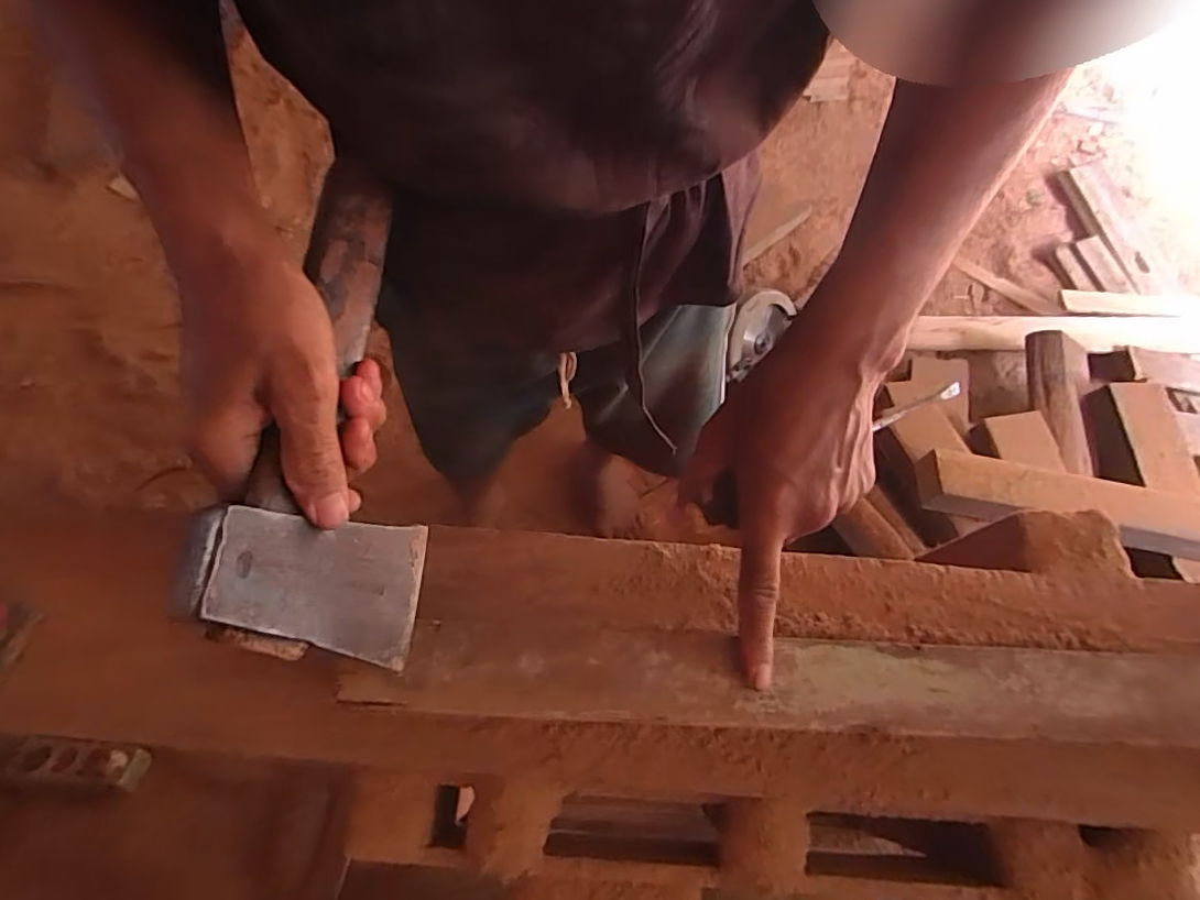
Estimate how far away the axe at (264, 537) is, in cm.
31.1
